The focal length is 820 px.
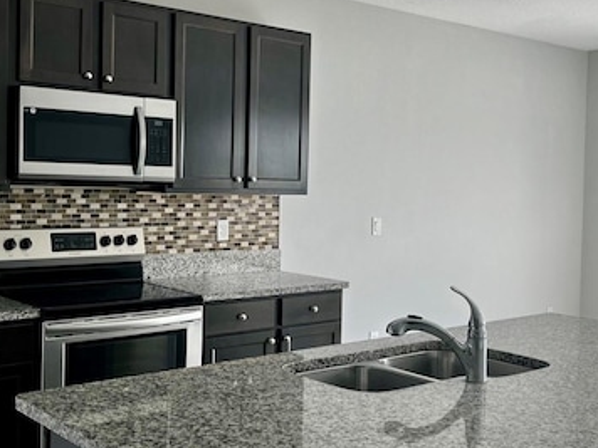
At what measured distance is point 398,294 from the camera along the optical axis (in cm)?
524

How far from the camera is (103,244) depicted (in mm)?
3822

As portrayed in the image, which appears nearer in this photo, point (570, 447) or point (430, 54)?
point (570, 447)

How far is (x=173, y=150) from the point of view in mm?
3718

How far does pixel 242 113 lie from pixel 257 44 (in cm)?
35

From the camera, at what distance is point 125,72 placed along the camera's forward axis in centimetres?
357

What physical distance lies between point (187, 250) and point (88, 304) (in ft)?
3.53

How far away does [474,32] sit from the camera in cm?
564

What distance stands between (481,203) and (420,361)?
11.1ft

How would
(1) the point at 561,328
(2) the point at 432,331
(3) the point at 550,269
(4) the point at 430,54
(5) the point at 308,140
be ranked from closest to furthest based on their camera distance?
(2) the point at 432,331, (1) the point at 561,328, (5) the point at 308,140, (4) the point at 430,54, (3) the point at 550,269

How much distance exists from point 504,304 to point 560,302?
74 centimetres

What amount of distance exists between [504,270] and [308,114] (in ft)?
8.07

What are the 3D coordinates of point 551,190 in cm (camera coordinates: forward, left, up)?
(636, -197, 26)

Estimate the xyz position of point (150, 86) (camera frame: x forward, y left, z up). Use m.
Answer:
(3.65, 0.66, 0.61)

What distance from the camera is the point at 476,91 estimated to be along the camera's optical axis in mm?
5687

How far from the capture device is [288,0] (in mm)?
4553

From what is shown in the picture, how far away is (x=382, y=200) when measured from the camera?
5116 millimetres

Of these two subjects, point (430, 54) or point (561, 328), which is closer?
point (561, 328)

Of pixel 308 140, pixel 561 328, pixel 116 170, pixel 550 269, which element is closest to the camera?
pixel 561 328

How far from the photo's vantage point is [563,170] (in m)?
6.45

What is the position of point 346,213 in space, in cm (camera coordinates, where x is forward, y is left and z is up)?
(492, -29, 6)

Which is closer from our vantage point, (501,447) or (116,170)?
(501,447)

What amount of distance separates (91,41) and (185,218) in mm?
1102
